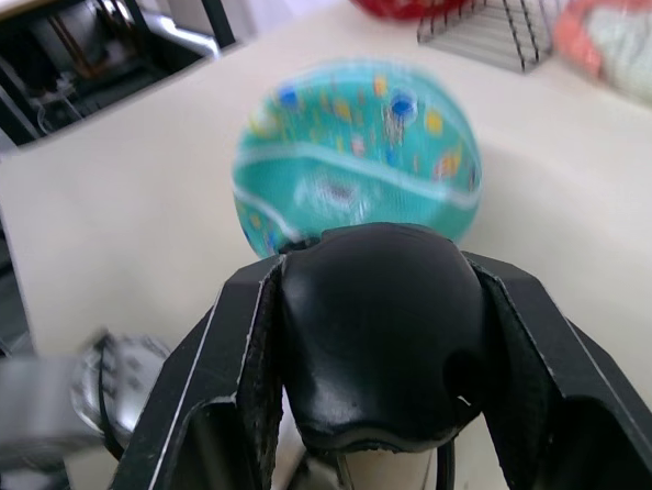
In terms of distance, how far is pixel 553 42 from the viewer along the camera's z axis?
20.83 inches

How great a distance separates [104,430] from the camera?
226 millimetres

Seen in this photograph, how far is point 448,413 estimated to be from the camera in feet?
0.21

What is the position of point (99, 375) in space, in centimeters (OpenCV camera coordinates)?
(-12.6, 7.2, 23.5)

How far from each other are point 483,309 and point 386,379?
2.2cm

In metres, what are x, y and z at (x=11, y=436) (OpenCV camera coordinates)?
(-0.167, 0.101, 0.224)

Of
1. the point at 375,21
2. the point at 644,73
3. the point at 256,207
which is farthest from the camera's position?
the point at 375,21

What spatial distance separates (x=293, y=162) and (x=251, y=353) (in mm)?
241

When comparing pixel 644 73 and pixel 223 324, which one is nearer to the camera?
pixel 223 324

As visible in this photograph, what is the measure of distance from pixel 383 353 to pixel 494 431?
29mm

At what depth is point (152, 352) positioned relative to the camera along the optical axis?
0.25 m

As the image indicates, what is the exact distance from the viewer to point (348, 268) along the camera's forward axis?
75 millimetres

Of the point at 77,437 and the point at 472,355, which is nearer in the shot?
the point at 472,355

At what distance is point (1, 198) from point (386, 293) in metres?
0.67

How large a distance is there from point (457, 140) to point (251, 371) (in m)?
0.23

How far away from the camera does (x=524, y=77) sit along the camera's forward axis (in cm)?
52.0

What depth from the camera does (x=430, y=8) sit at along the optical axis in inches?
26.09

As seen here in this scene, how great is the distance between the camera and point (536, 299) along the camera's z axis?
71 millimetres

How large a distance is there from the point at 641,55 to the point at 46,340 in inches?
25.64

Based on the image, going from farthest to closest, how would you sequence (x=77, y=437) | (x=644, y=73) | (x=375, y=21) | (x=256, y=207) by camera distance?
1. (x=375, y=21)
2. (x=644, y=73)
3. (x=256, y=207)
4. (x=77, y=437)

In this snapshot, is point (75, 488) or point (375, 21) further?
point (375, 21)

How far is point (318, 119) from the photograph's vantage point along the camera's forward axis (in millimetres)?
286

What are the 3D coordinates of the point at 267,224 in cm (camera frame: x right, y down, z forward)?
(-4.2, -1.4, 30.2)
